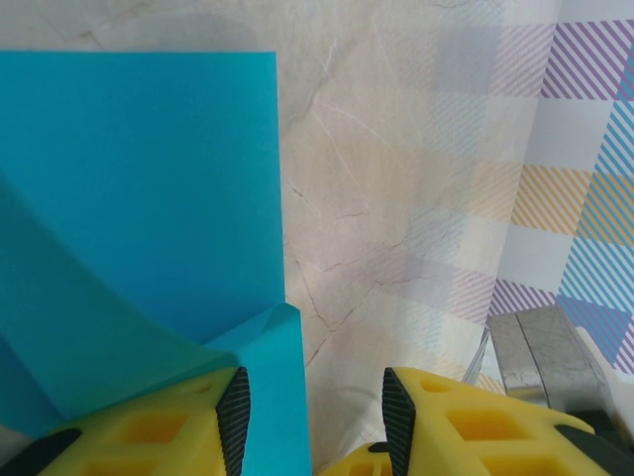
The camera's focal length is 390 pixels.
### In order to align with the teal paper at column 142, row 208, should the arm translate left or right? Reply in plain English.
The side of the gripper that the teal paper at column 142, row 208 is on is the left.

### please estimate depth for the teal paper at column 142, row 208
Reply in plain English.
Judging by eye, the teal paper at column 142, row 208 is 6.7 cm from the camera.

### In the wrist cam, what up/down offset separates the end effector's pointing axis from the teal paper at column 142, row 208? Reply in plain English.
From the hand camera's perspective, the teal paper at column 142, row 208 is offset from the gripper centerline by 4.8 cm up.

